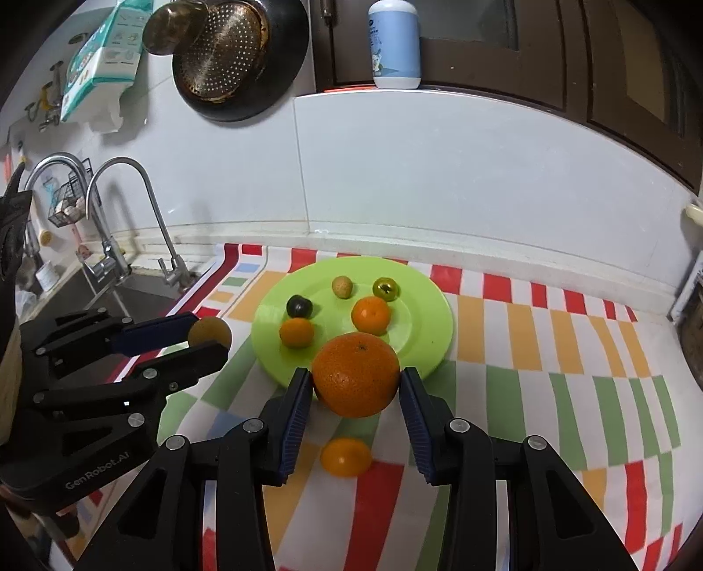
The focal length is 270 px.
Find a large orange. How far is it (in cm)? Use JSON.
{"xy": [356, 374], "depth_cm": 10.7}
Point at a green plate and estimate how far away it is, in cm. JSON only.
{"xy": [422, 343], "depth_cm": 26.3}
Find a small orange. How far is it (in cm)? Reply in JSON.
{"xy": [345, 457], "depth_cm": 16.9}
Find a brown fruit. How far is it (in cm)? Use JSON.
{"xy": [210, 333], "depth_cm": 13.6}
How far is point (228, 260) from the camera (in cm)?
42.8
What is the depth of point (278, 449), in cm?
6.9
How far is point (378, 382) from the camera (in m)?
0.108
